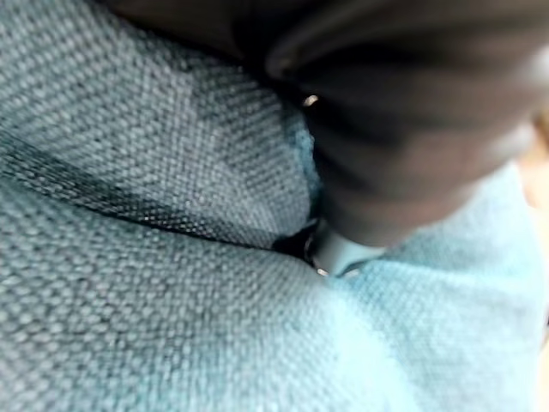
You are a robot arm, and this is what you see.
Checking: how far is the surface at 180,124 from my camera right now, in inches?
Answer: roughly 2.6 inches
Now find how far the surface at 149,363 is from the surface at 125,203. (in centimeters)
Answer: roughly 3.9 centimeters
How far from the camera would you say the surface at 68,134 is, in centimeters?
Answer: roughly 6.1 centimeters
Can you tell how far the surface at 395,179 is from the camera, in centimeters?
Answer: roughly 6.1 centimeters
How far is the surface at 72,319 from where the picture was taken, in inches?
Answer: roughly 2.1 inches
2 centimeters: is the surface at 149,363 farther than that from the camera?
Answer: yes
